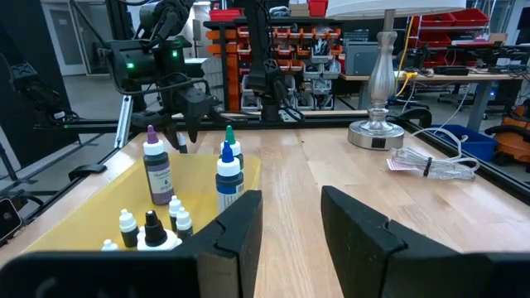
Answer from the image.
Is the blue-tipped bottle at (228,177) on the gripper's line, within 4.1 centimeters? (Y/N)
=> N.
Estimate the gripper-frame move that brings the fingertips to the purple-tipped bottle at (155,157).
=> Left 16.7 centimeters, down 8.6 centimeters and forward 25.0 centimeters.
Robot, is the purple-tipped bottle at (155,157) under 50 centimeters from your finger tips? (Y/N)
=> Y.
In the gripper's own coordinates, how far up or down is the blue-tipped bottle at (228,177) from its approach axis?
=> Down 8.4 centimeters.
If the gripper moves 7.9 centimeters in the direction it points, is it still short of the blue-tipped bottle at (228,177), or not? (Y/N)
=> Y.
